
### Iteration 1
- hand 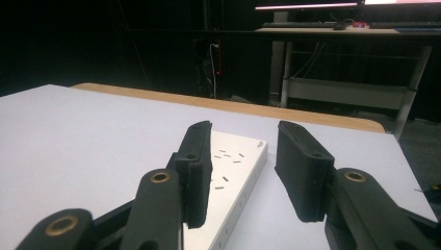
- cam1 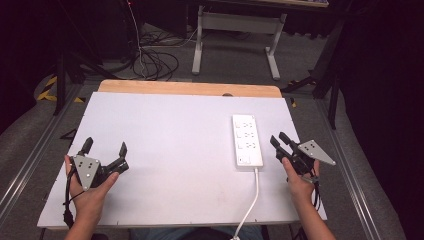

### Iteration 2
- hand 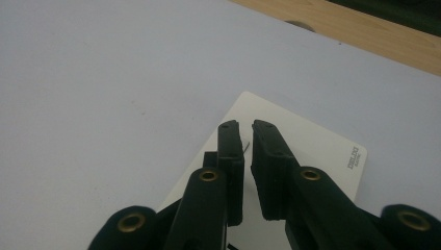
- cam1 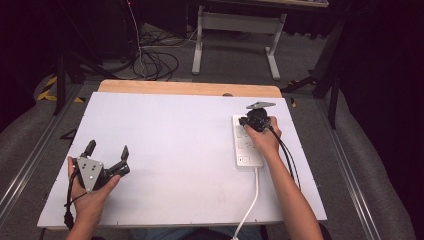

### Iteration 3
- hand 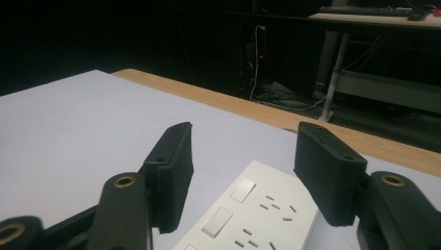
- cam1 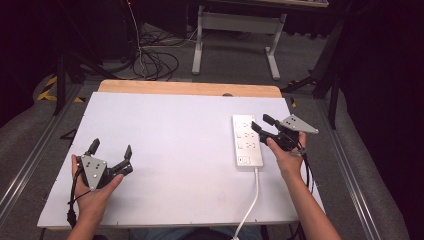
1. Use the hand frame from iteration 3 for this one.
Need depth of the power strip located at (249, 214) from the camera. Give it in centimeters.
approx. 20.8 cm
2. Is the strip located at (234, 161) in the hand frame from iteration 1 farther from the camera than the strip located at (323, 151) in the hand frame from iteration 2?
yes
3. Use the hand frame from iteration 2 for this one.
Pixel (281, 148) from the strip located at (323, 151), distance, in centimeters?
approx. 7.0 cm
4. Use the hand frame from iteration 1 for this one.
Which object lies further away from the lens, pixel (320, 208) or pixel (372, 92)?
pixel (372, 92)
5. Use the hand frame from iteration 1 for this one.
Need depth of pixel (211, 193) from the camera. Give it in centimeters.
approx. 20.4 cm
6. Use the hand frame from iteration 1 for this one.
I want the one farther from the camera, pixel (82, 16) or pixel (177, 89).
pixel (177, 89)
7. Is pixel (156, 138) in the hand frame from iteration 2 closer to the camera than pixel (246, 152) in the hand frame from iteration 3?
yes
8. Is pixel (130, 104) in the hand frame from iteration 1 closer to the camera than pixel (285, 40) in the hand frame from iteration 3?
yes
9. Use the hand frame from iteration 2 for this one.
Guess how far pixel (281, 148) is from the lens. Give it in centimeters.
approx. 7.8 cm
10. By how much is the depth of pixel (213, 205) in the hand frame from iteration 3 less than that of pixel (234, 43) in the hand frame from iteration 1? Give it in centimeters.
184.8 cm
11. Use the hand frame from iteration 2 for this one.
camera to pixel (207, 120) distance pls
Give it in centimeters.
approx. 17.2 cm
